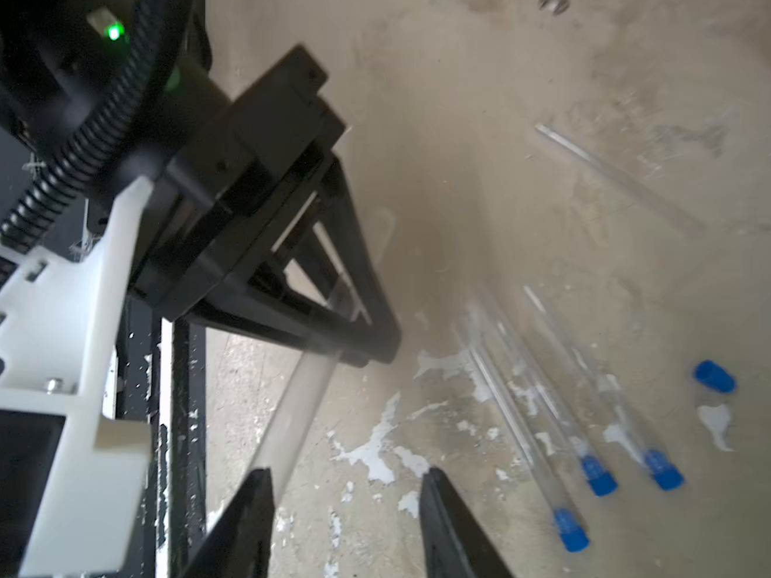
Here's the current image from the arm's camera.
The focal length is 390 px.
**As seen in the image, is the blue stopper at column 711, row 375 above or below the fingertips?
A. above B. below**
A.

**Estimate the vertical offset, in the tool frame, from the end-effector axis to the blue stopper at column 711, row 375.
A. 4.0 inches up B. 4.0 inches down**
B.

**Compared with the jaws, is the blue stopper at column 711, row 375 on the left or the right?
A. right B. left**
A.

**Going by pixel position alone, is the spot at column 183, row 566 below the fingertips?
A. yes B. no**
A.

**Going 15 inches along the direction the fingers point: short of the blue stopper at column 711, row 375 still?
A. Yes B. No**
B.

